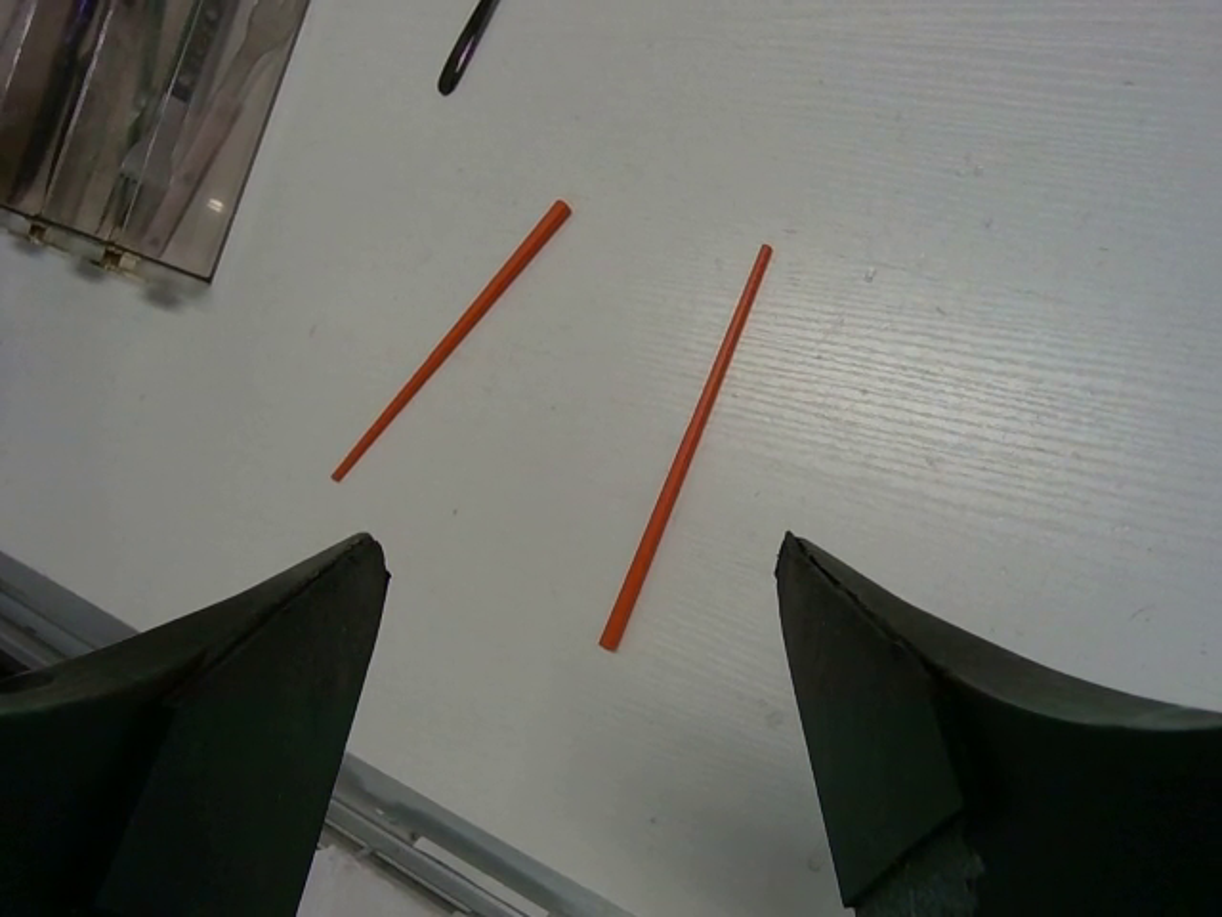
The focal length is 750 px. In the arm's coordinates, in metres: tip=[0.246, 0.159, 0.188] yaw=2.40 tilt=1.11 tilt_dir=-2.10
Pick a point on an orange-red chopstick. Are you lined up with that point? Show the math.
Orange-red chopstick: at (558, 214)
Spot straight below the gripper: (763, 579)
Error right in the image ≈ -0.092 m
Error up in the image ≈ 0.175 m
Image right, in the arm's axes = (cos(yaw), sin(yaw)) = (cos(2.40), sin(2.40)) = (-0.737, 0.675)
Image up, in the arm's axes = (-sin(yaw), cos(yaw)) = (-0.675, -0.737)
Move = error right * image right + error up * image up = -0.092 * (-0.737, 0.675) + 0.175 * (-0.675, -0.737) = (-0.050, -0.191) m
Goal = tip + move = (0.246, 0.159) + (-0.050, -0.191) = (0.196, -0.032) m
Length of the move = sqrt((-0.050)^2 + (-0.191)^2) = 0.197 m
Lined up (within 0.02 m)? 0.197 >= 0.02, so no
